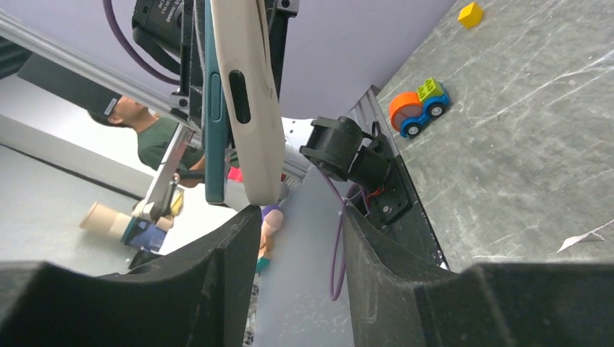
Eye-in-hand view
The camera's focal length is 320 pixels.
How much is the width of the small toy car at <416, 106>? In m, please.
Somewhere near 0.060m.
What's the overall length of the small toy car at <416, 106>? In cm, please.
I'd say 9.9cm.
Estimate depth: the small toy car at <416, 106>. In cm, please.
The small toy car at <416, 106> sits about 49.7cm away.
